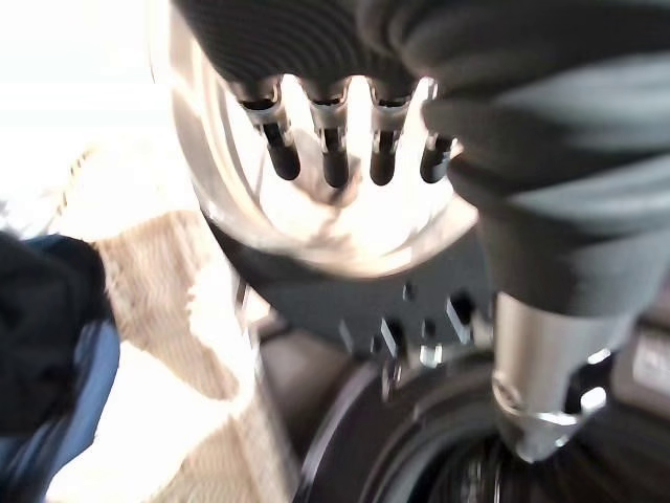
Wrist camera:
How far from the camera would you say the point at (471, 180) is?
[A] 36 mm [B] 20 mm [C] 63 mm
C
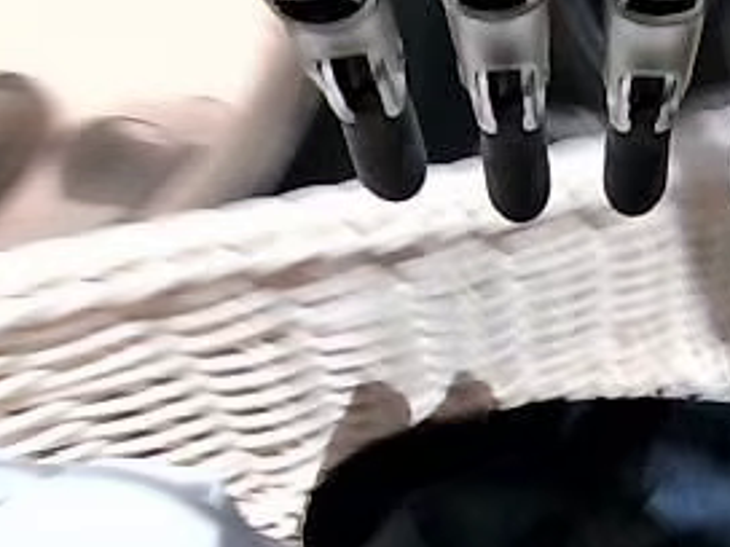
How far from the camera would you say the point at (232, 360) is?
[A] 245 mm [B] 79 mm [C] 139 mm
A
